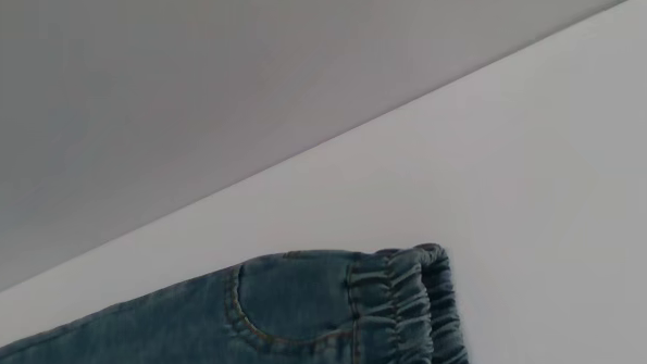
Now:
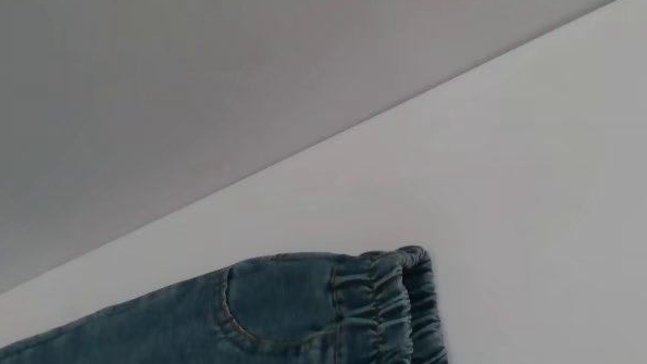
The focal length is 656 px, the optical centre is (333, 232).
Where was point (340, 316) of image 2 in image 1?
[357, 315]
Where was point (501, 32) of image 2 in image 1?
[519, 27]
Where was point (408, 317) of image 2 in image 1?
[427, 316]
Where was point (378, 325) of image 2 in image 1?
[397, 323]
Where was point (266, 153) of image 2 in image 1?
[277, 149]
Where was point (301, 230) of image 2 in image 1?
[313, 228]
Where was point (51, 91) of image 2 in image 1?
[62, 83]
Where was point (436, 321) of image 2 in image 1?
[455, 319]
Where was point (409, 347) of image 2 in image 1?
[429, 346]
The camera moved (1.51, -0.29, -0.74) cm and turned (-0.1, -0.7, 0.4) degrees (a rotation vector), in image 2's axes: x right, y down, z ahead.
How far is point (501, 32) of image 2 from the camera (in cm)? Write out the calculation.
Same point in image 1: (519, 27)
Lens distortion: small
Corrected for the turn = (519, 27) rotated by (0.1, 0.7, -0.4) degrees = (526, 24)
Parallax in x = 526 - 501 = 25 px
Pixels from centre = 526 - 333 = 193 px
Depth = (focal length * move right - pixels from centre * move ahead) / parallax = (656 * 1.51 - 193 * (-0.74)) / 25 = (990.56 - (-142.82)) / 25 = 1133.38 / 25 = 45.3 cm
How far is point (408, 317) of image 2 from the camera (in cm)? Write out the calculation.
Same point in image 1: (427, 316)
Lens distortion: small
Corrected for the turn = (427, 316) rotated by (0.1, 0.7, -0.4) degrees = (436, 314)
Parallax in x = 436 - 408 = 28 px
Pixels from centre = 436 - 333 = 103 px
Depth = (focal length * move right - pixels from centre * move ahead) / parallax = (656 * 1.51 - 103 * (-0.74)) / 28 = (990.56 - (-76.22)) / 28 = 1066.78 / 28 = 38.1 cm
